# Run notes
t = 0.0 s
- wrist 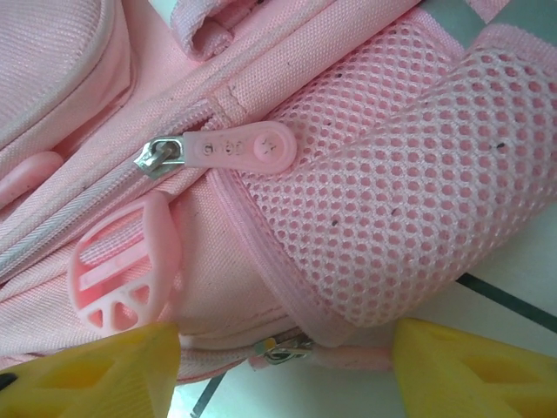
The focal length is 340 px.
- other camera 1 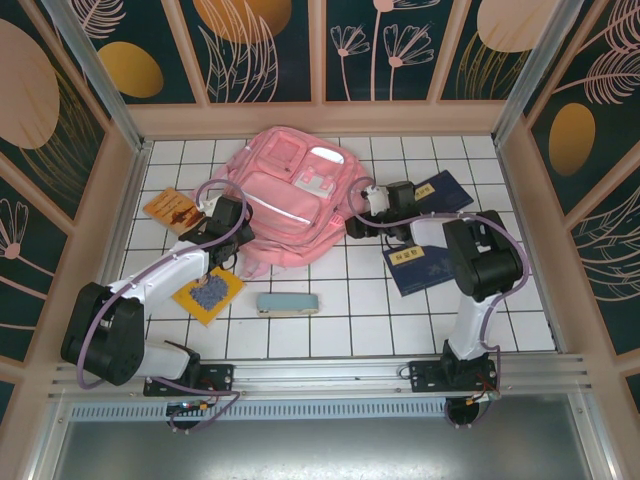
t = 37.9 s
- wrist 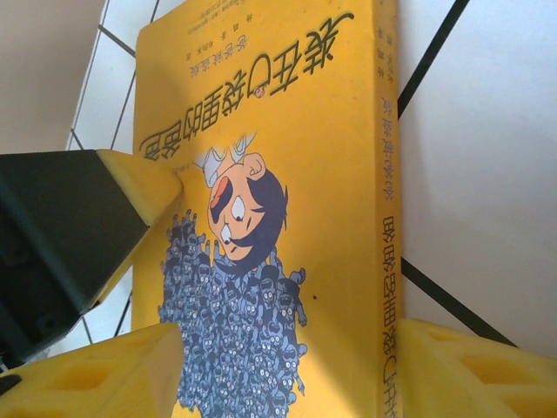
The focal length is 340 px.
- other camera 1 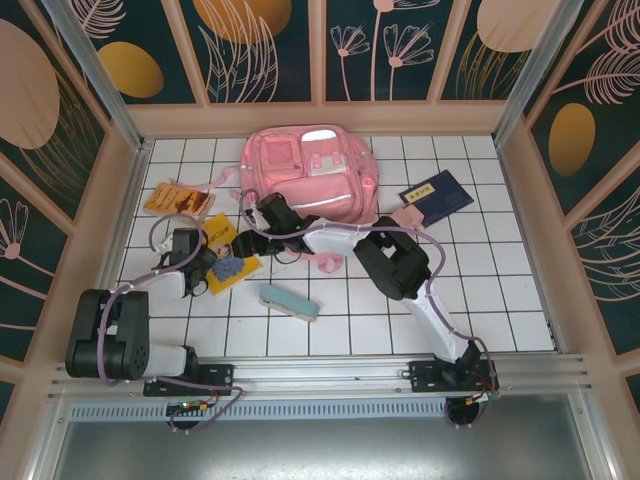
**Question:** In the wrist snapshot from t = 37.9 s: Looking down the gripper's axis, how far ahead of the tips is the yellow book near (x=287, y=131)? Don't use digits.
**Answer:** Five centimetres

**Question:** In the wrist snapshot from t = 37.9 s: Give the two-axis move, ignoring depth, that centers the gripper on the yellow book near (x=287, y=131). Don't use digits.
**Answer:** Right zero centimetres, up five centimetres

